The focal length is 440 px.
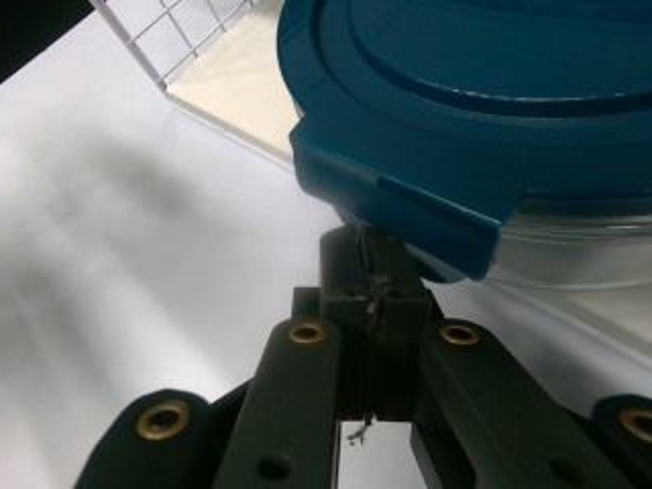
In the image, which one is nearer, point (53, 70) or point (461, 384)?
point (461, 384)

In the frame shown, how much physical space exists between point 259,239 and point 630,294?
13.4 cm

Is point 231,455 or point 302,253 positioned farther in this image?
point 302,253

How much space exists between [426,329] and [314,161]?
0.140ft

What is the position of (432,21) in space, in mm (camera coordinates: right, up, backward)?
(26, 54, -108)

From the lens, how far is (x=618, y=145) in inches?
2.95

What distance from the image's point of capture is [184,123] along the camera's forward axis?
26.0 centimetres

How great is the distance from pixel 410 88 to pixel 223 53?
0.20 m

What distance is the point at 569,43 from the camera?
8.8cm

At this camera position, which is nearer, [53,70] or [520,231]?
[520,231]

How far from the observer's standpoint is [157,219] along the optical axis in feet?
0.73

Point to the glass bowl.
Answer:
[616,245]

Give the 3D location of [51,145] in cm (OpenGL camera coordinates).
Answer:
(-18.7, 6.7, -29.4)

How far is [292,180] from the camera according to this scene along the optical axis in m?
0.21

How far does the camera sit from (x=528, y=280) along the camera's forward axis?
0.446ft

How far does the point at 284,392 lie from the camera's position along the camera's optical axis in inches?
2.37

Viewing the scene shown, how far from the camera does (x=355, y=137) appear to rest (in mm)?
93

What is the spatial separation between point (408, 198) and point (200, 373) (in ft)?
0.40
